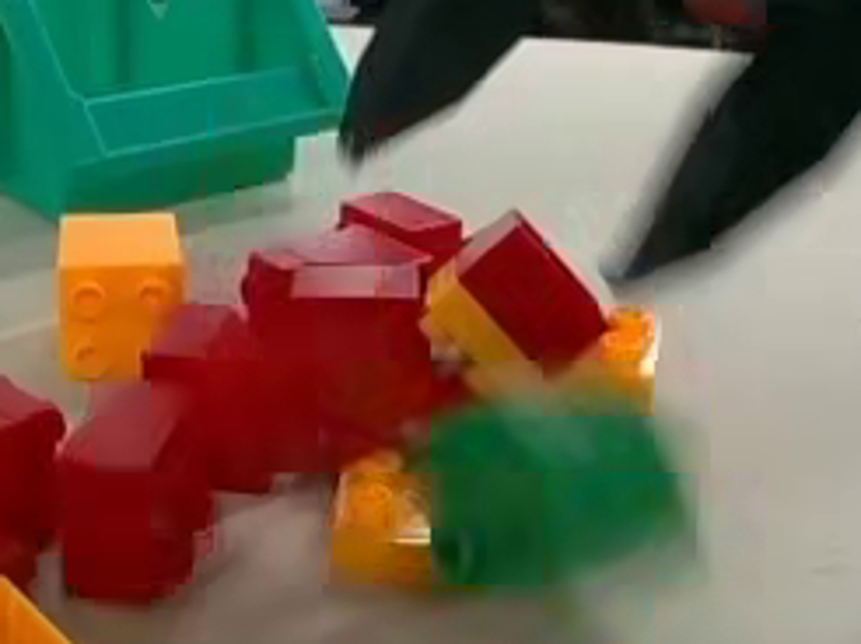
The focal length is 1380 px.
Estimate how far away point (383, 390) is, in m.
0.304
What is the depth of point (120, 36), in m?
0.612
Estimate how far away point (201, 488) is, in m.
0.285
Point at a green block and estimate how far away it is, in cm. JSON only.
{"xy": [554, 488], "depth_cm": 25.2}
